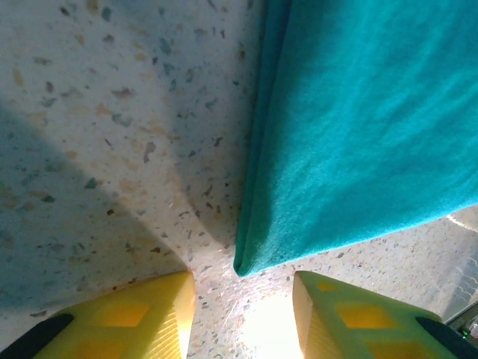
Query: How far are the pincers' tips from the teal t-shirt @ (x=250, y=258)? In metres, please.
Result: 0.010 metres, roughly.
